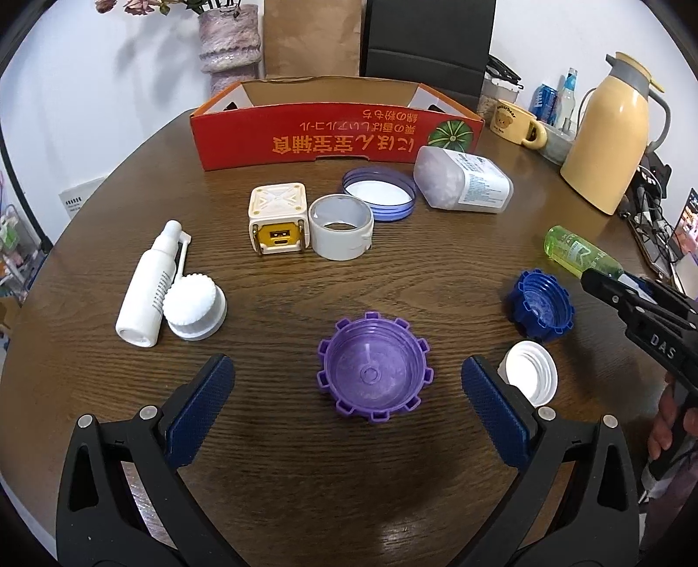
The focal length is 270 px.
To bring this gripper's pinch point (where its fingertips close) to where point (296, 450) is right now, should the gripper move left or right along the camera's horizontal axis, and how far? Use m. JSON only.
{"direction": "left", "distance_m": 0.023}

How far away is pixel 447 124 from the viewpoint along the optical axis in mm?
249

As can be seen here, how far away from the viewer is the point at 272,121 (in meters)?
0.229

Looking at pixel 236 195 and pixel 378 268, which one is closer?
pixel 378 268

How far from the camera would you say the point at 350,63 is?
0.423m

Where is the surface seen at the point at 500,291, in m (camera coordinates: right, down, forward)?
(0.114, 0.011, 0.176)

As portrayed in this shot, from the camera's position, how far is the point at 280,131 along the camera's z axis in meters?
0.240

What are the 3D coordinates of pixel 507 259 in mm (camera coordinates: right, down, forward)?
(135, -14, 198)

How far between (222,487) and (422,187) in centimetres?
27.0

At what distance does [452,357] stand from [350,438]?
0.073 m

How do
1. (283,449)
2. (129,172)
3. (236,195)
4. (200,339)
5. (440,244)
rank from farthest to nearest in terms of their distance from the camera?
1. (129,172)
2. (236,195)
3. (440,244)
4. (200,339)
5. (283,449)

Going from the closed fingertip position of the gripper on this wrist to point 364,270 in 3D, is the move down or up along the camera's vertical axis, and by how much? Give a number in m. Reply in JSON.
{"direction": "up", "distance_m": 0.039}

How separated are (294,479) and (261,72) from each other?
676 millimetres

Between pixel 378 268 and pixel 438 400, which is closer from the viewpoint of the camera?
pixel 438 400

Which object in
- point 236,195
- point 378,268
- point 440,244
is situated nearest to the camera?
point 378,268

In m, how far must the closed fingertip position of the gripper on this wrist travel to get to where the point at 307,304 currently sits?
0.042

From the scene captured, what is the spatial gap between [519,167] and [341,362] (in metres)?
0.420

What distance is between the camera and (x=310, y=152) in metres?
0.266

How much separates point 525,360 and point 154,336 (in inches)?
8.46

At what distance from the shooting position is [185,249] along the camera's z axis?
17.5cm

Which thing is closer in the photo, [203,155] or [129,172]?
[203,155]

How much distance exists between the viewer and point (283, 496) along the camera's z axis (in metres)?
0.091

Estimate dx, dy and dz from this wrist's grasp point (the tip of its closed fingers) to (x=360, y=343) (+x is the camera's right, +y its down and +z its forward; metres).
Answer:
(0.007, -0.001, 0.001)

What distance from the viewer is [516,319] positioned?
15.2 centimetres

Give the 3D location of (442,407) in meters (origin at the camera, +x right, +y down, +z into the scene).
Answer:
(0.050, 0.069, 0.123)

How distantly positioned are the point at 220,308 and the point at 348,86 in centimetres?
43.0

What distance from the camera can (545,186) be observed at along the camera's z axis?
31.7 cm
